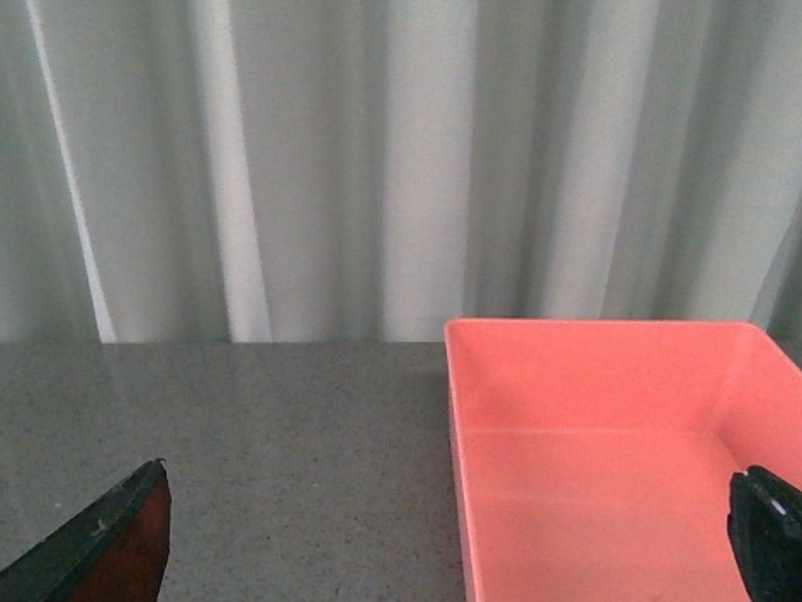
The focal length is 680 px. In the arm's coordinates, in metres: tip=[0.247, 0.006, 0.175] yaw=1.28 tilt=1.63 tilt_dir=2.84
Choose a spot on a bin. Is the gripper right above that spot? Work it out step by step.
Bin: at (619, 511)
Where the gripper would land: below the image
Offset right in the image ≈ 0.160 m
Offset up in the image ≈ 0.305 m
Image right, in the arm's axes = (cos(yaw), sin(yaw)) = (cos(1.28), sin(1.28)) = (0.287, 0.958)
Image up, in the arm's axes = (-sin(yaw), cos(yaw)) = (-0.958, 0.287)
Move = offset right · image right + offset up · image up = 0.160 · (0.287, 0.958) + 0.305 · (-0.958, 0.287) = (-0.246, 0.241) m
Target = tip + move = (0.247, 0.006) + (-0.246, 0.241) = (0.001, 0.247) m
Length of the move = √((-0.246)² + 0.241²) = 0.344 m
Lined up (within 0.02 m)? 0.344 ≥ 0.02, so no
